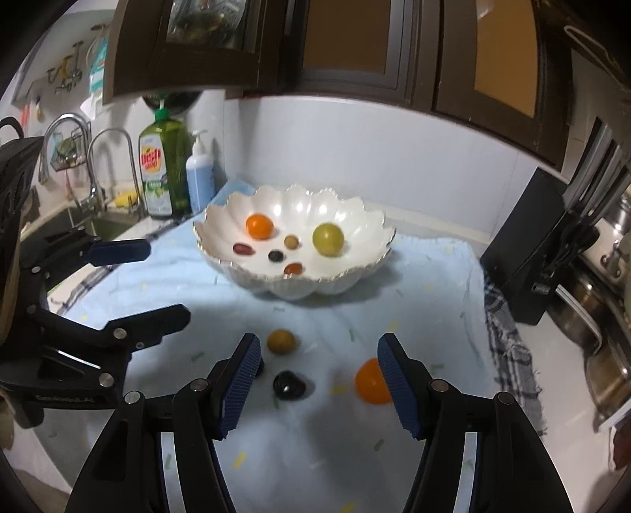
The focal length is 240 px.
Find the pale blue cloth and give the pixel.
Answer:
(299, 446)

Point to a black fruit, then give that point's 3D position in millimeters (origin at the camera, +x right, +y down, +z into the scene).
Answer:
(288,386), at (-25, 95, 184)

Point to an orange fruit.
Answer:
[370,382]

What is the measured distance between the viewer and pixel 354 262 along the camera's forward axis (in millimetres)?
347

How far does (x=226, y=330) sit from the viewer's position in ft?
0.804

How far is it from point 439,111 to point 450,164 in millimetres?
122

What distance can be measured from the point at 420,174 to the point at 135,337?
0.455 metres

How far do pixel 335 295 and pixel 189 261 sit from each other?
22.3 cm

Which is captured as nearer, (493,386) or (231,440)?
(231,440)

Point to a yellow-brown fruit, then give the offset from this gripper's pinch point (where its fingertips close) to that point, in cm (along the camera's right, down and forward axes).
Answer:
[281, 341], offset (-3.7, 3.0, 9.4)

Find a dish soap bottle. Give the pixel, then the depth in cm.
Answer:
(162, 169), 38.1 cm

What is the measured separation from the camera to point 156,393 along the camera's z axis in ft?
0.558

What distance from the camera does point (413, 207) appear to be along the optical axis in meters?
0.430

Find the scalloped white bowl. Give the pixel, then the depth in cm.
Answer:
(294, 240), 36.7 cm

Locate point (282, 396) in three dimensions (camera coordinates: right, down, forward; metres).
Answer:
(-0.030, 0.105, 0.184)

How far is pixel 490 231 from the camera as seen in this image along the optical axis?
0.404m

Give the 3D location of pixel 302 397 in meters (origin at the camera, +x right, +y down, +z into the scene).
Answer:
(-0.015, 0.111, 0.194)

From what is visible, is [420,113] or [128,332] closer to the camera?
[128,332]

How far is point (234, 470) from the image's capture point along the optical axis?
0.431 feet

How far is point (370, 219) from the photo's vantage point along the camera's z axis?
384 millimetres

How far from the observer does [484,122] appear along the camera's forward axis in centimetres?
33.5

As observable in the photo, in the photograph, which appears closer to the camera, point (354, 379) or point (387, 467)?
point (387, 467)

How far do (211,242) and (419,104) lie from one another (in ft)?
1.483
